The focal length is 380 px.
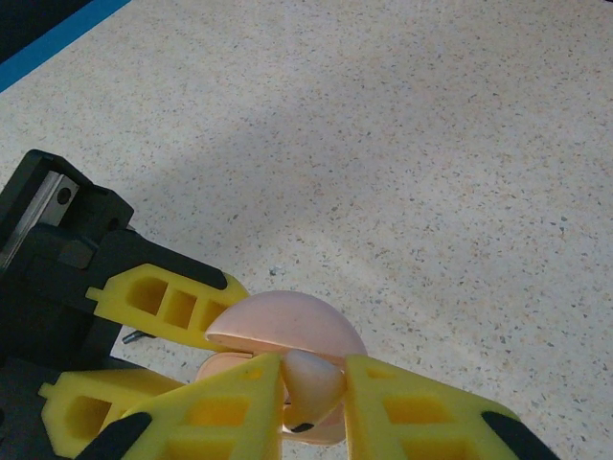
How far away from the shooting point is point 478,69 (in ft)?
1.174

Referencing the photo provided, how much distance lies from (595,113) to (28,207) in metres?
0.396

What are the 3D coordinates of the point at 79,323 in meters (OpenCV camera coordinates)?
(-0.082, 0.032, 0.133)

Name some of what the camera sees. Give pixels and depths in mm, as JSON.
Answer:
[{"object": "pale pink earbud", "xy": [311, 380], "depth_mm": 86}]

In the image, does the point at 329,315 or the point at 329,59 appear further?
the point at 329,59

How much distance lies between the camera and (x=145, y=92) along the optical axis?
1.401 feet

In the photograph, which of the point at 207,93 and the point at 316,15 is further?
the point at 316,15

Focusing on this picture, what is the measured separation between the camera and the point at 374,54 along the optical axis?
392 millimetres

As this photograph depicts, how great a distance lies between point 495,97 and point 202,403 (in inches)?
14.36

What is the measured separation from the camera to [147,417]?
6.2 cm

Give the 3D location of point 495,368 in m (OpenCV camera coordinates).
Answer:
(0.120, 0.086, 0.237)

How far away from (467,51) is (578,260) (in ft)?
0.760

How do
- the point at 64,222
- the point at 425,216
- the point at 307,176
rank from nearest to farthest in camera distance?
the point at 64,222
the point at 425,216
the point at 307,176

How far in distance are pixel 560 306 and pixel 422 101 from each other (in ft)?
0.691

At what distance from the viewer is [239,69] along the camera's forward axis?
41.7cm

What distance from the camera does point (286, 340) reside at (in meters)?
0.098

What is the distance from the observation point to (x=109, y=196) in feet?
0.457

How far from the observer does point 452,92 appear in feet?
1.147
